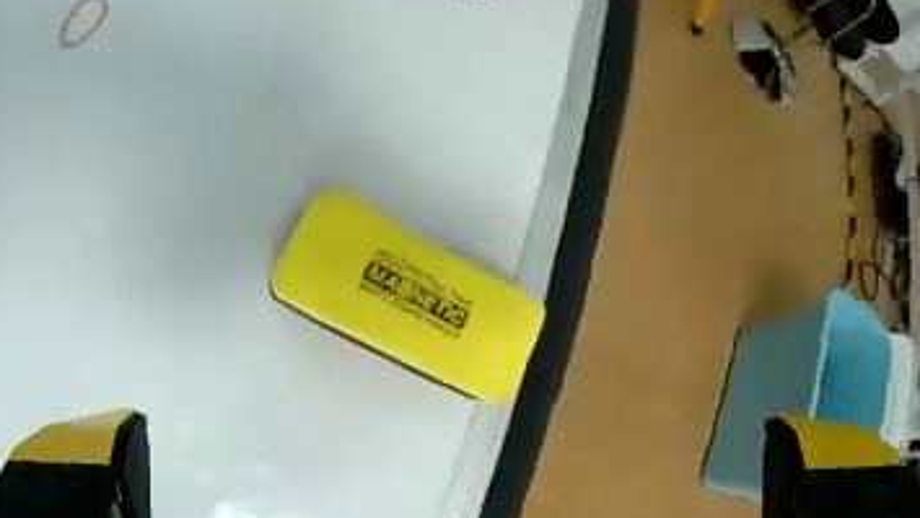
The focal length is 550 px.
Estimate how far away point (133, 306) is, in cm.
19.5
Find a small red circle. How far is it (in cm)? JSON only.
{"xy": [89, 14], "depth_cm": 22.4}
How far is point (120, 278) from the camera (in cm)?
19.6
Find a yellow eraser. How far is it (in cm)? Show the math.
Position in the image: (353, 273)
Edge pixels: (294, 236), (527, 360)
Size in the image = sqrt((527 - 294)**2 + (360 - 236)**2) = 264 px
Real size ~ 10.7 cm
Depth = focal length * real size / size in the image = 550 * 10.7 / 264 = 22.3 cm
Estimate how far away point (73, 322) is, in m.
0.18
